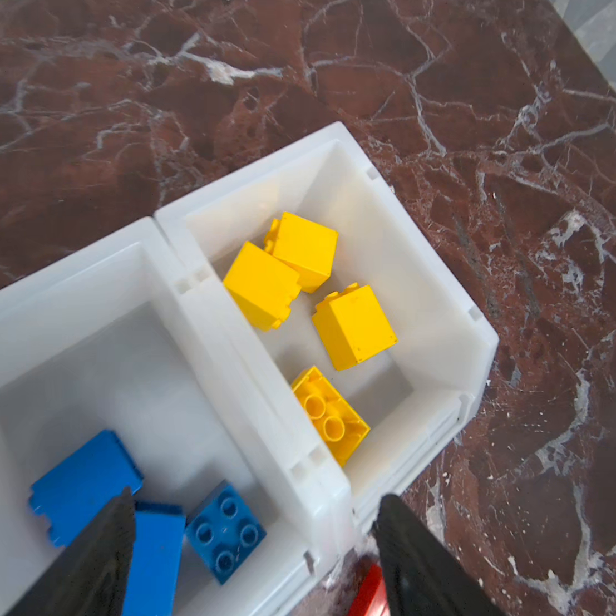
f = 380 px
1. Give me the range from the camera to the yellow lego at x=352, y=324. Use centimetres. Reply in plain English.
From the lens, the yellow lego at x=352, y=324 is about 22.9 cm away.
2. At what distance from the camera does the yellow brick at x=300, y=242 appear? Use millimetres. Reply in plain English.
The depth of the yellow brick at x=300, y=242 is 237 mm.
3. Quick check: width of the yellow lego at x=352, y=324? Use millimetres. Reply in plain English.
To fit around the yellow lego at x=352, y=324, the fingers should spread 42 mm.
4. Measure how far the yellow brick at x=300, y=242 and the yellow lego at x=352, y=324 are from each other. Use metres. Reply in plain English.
The direct distance between the yellow brick at x=300, y=242 and the yellow lego at x=352, y=324 works out to 0.057 m.
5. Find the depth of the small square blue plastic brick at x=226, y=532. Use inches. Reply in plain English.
The distance between the lens and the small square blue plastic brick at x=226, y=532 is 7.6 in.
